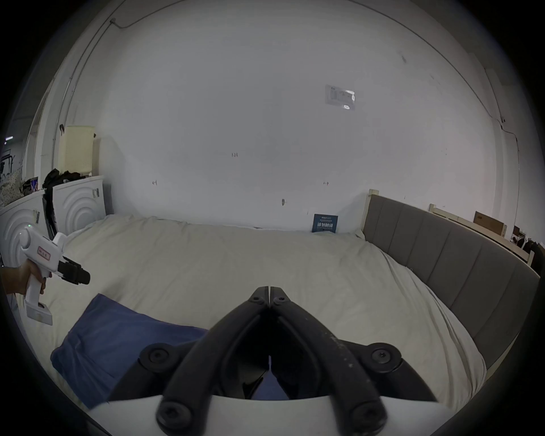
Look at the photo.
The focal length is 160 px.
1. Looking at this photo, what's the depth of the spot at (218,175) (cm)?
approximately 99.9 centimeters
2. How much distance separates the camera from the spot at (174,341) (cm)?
approximately 25.2 centimeters
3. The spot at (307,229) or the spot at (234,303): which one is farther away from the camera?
the spot at (307,229)
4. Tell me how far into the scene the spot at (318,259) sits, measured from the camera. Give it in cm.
approximately 68.3 centimeters
